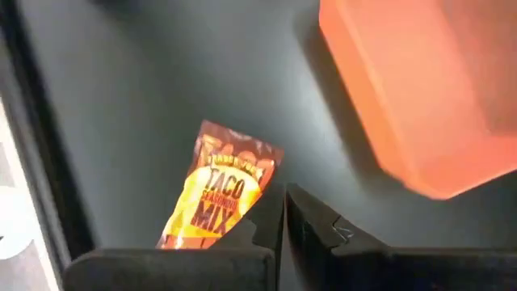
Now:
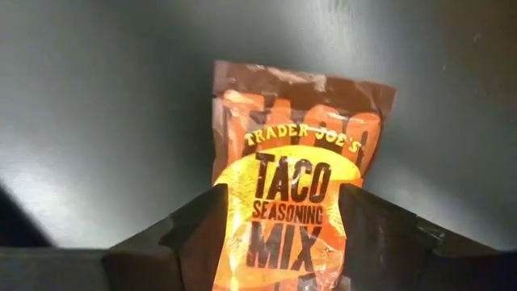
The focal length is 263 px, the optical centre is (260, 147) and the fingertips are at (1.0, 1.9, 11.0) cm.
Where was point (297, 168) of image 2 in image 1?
[229, 179]
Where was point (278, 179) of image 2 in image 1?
[218, 181]
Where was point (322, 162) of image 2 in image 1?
[242, 178]
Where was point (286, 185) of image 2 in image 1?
[221, 185]
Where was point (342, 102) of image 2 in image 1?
[258, 151]
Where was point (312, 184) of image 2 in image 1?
[234, 188]
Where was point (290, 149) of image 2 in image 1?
[227, 168]
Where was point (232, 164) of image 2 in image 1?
[198, 168]
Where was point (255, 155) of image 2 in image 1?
[210, 167]
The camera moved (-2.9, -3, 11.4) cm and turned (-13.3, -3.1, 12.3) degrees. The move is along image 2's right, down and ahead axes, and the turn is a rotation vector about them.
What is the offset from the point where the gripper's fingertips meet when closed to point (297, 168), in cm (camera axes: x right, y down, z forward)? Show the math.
In image 1: (229, 179)
Lens distortion: small
With the camera's turn undone = (229, 179) rotated by (13.3, 3.1, -12.3) degrees = (244, 122)
Parallax in x = 244 - 297 = -53 px
Pixels from centre = 244 - 260 = -16 px
Depth = (focal length × move right - pixels from centre × move ahead) / parallax = (263 × (-2.9) - (-16) × 11.4) / (-53) = (-762.7 - (-182.4)) / (-53) = -580.3 / (-53) = 10.9 cm
Right of the camera = (x - centre x) × depth / focal length = (297 - 260) × 10.9 / 263 = 1.5 cm
Down from the camera = (y - centre y) × depth / focal length = (168 - 147) × 10.9 / 263 = 0.9 cm
Offset = (right, down, depth) - fingertips = (1.5, 0.9, 10.9) - (1.0, 1.9, 11.0) = (0.5, -1.0, -0.1) cm
Would the fingertips close on that exact spot? yes
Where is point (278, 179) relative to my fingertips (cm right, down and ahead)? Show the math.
In image 1: (218, 181)
Lens distortion: small
With the camera's turn undone = (218, 181) rotated by (13.3, 3.1, -12.3) degrees = (234, 127)
Parallax in y = 127 - 179 = -52 px
Pixels from centre = 127 - 147 = -20 px
Depth = (focal length × move down - pixels from centre × move ahead) / parallax = (263 × (-3) - (-20) × 11.4) / (-52) = (-789 - (-228)) / (-52) = -561 / (-52) = 10.8 cm
Right of the camera = (x - centre x) × depth / focal length = (278 - 260) × 10.8 / 263 = 0.7 cm
Down from the camera = (y - centre y) × depth / focal length = (179 - 147) × 10.8 / 263 = 1.3 cm
Offset = (right, down, depth) - fingertips = (0.7, 1.3, 10.8) - (1.0, 1.9, 11.0) = (-0.3, -0.6, -0.2) cm
Would the fingertips close on that exact spot? yes
